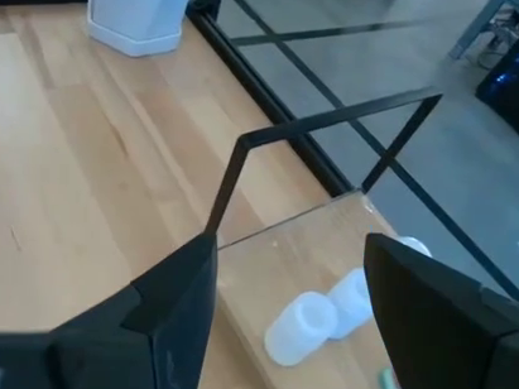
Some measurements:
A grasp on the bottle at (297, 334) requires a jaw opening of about 3.2 cm.
